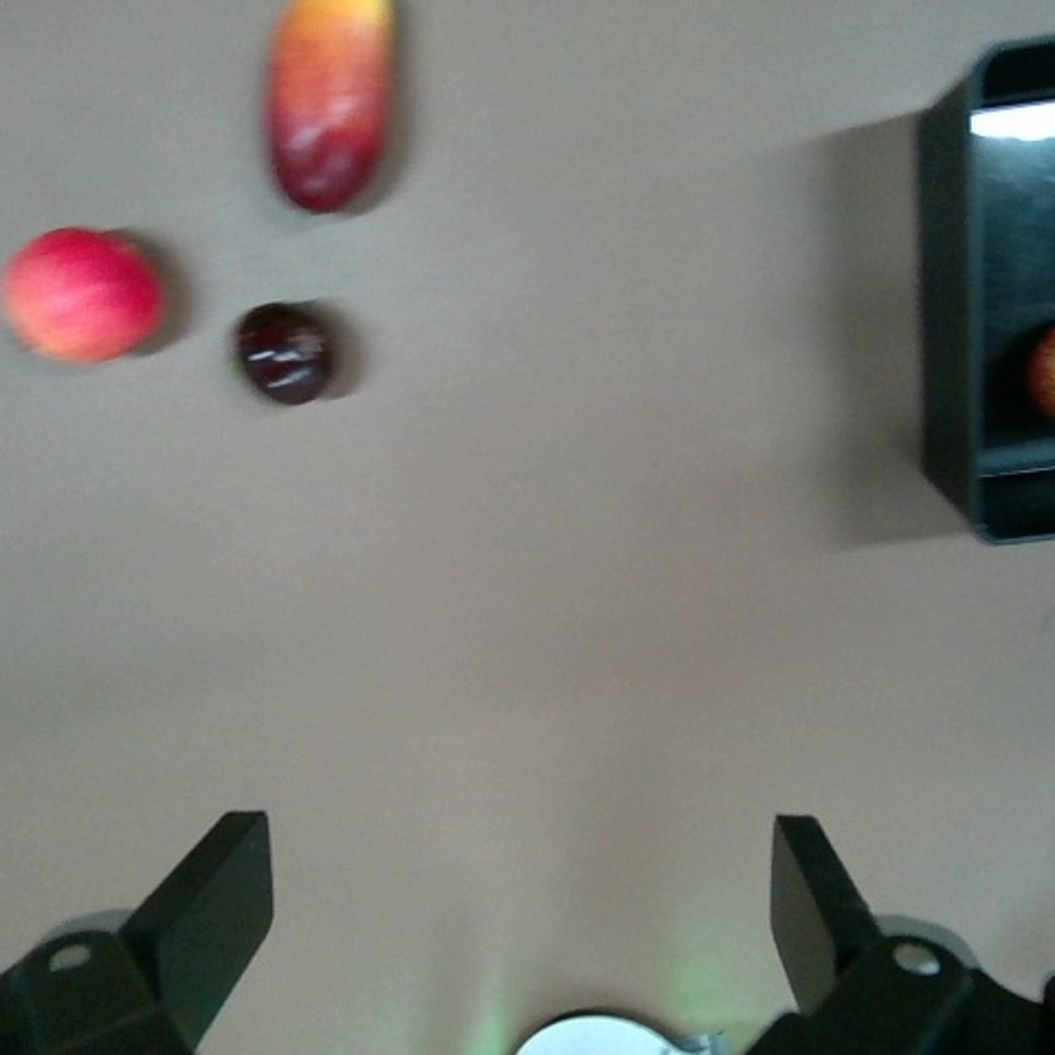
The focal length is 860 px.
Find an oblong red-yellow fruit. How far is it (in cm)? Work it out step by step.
Position in the image: (330, 53)
Edges: (267, 106), (387, 106)
Apparent size = 387 − 267 = 120 px
Actual size ≈ 6.3 cm
Distance from the camera = focal length × actual size ÷ apparent size = 860 × 6.3 ÷ 120 = 45.1 cm
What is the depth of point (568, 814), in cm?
62.8
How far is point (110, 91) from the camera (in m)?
0.495
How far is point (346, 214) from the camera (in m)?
0.511
